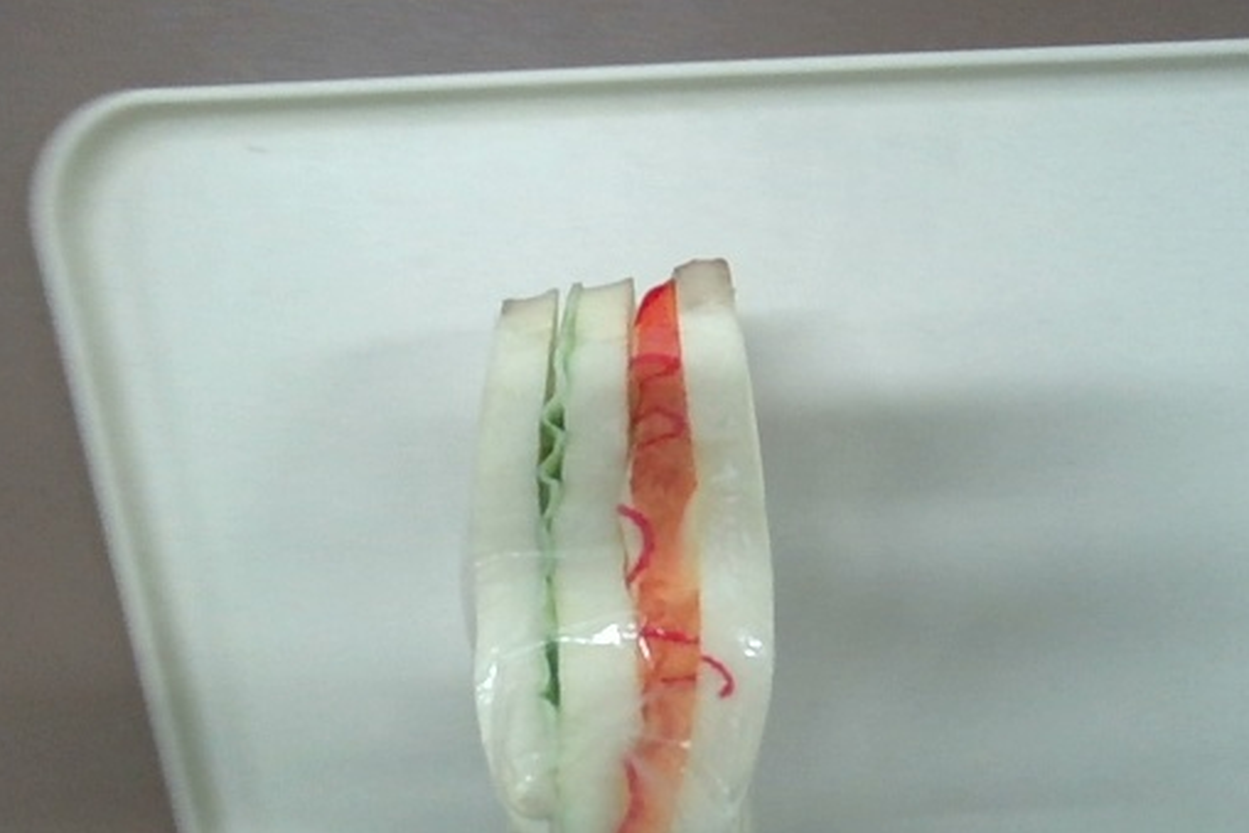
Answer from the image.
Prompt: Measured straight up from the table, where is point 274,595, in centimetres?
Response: It's 0.0 cm up.

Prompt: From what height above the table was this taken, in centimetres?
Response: The camera is at 26.4 cm.

